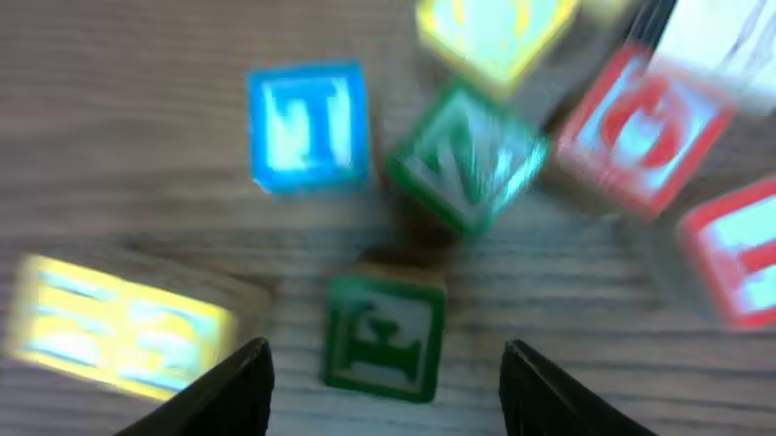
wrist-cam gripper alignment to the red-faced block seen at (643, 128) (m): right: 0.060, up: 0.052
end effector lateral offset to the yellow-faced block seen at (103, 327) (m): left: 0.077
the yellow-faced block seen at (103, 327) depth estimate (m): 0.106
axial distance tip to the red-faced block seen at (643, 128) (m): 0.020
